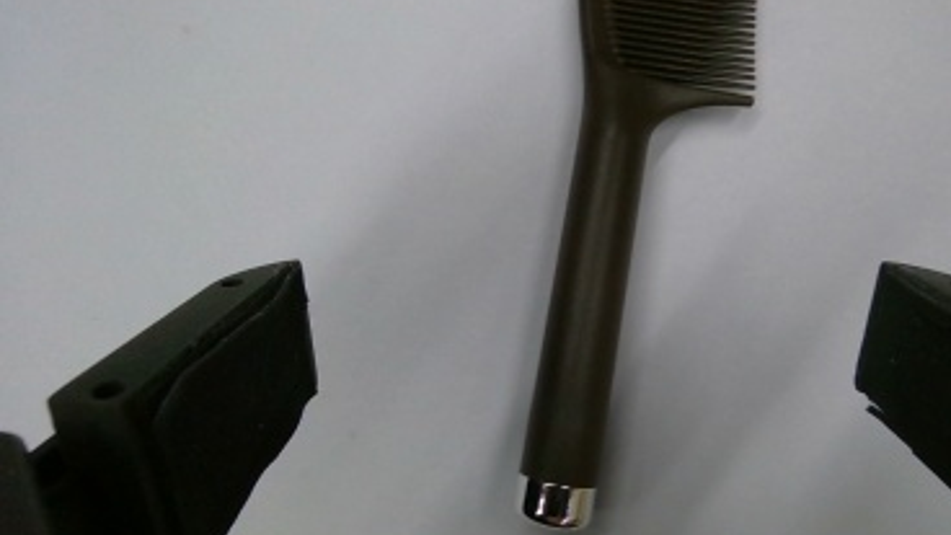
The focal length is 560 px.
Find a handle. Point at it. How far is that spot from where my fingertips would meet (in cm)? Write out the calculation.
Where the fingertips would meet: pixel (595, 316), depth ≈ 11.4 cm
Handle: pixel (569, 414), depth ≈ 13.4 cm
Ahead = object depth − fingertip depth = 13.4 − 11.4 = 2.0 cm
Right of the fingertips ≈ -0.4 cm
Down from the fingertips ≈ 2.5 cm
Total distance = √(ahead² + right² + down²) = √(2.0² + (-0.4)² + 2.5²) = 3.2 cm
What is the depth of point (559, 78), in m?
0.164
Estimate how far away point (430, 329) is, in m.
0.157
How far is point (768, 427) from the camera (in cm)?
14.4
